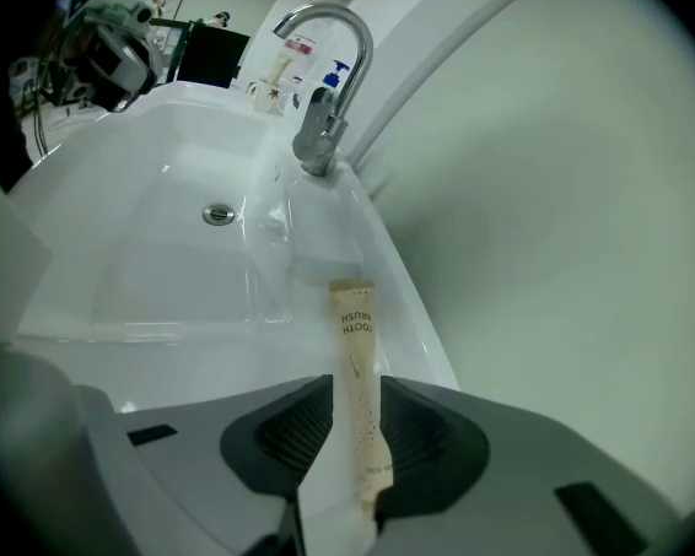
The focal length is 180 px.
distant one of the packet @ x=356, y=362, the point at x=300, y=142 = the point at x=300, y=142
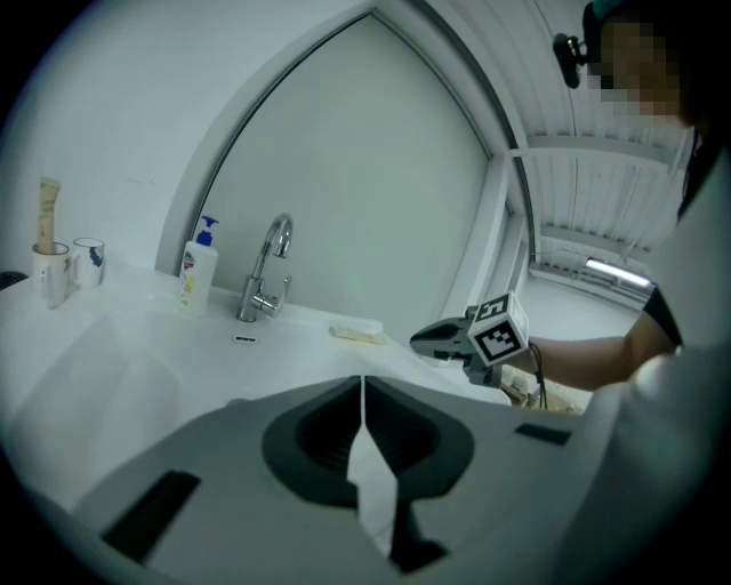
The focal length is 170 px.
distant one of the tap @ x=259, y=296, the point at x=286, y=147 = the point at x=286, y=147
